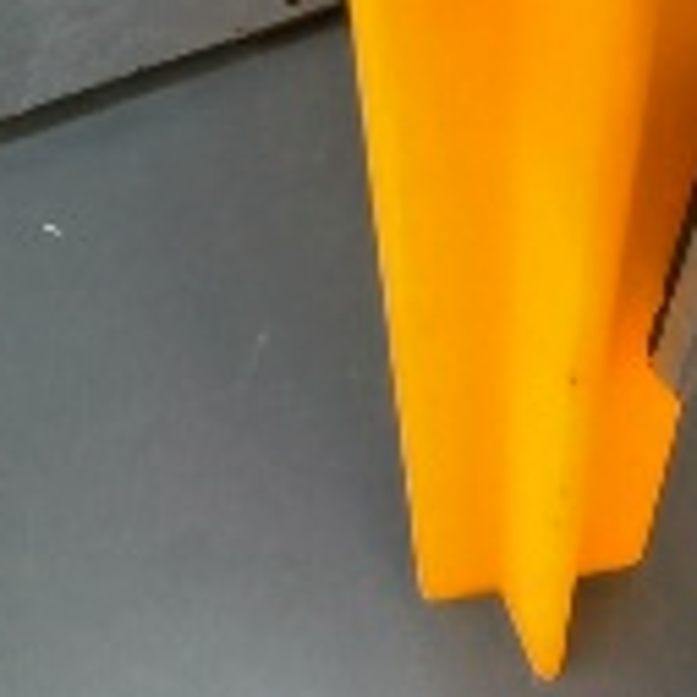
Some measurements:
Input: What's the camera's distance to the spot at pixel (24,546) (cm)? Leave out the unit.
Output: 22.5
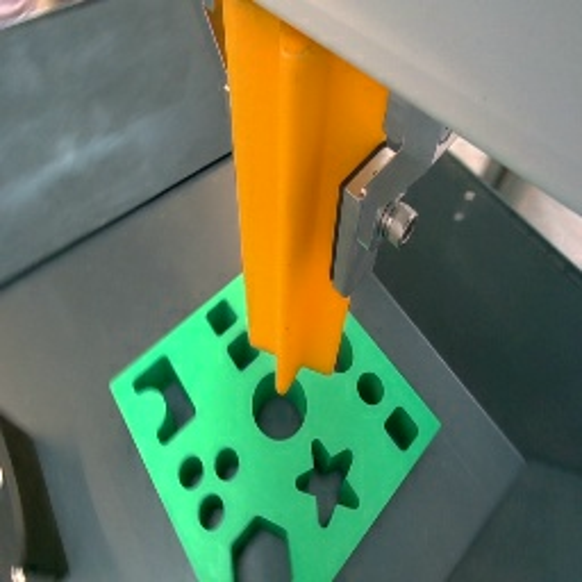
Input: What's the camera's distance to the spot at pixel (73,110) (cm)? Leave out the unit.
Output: 46.7
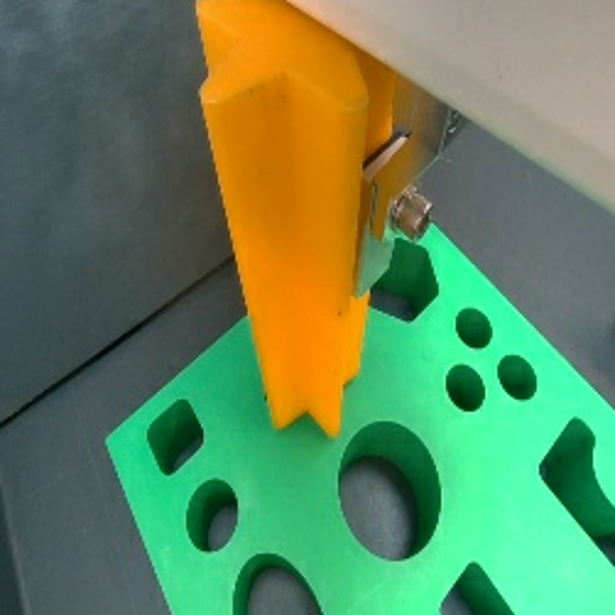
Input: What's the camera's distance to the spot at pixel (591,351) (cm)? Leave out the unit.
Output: 28.5
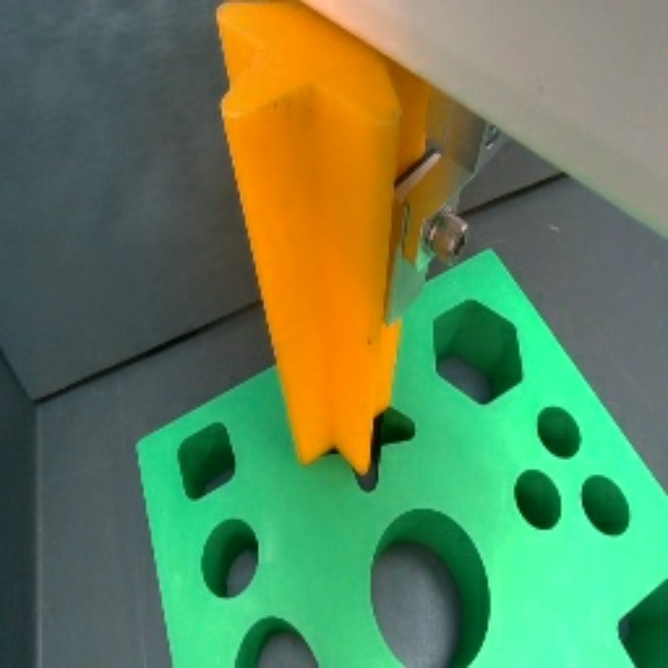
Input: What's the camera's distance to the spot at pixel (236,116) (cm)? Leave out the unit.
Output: 8.8
